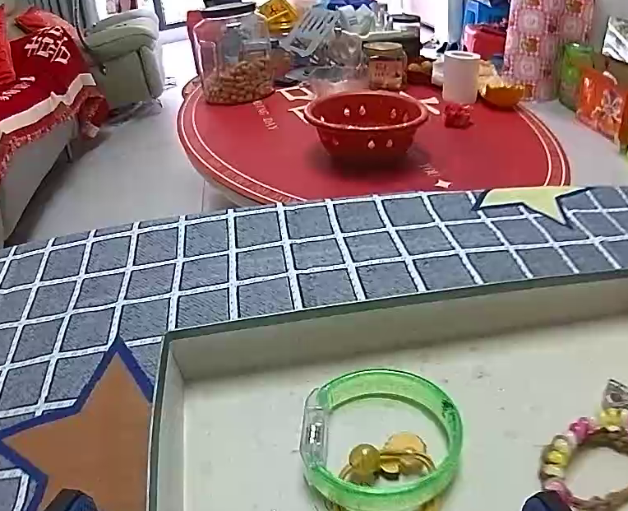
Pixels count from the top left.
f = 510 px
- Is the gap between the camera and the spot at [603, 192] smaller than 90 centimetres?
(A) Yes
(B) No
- A
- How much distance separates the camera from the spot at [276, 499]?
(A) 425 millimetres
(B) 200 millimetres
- B
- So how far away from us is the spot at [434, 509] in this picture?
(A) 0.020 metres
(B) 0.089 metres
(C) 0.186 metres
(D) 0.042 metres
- C
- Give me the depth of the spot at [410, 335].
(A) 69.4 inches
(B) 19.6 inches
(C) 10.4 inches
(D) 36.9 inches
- C
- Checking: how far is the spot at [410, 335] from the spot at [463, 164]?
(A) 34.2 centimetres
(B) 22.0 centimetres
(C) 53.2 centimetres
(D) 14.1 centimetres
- C
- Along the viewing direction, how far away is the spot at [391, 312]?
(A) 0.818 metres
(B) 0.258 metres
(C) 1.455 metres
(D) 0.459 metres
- B
